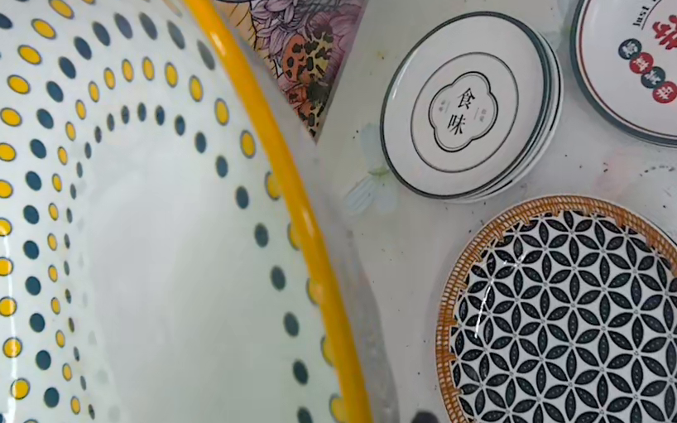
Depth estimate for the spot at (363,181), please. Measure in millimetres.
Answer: 629 mm.
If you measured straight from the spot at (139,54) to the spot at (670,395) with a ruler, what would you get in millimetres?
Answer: 377 mm.
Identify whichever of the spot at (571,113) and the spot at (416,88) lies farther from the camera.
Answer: The spot at (416,88).
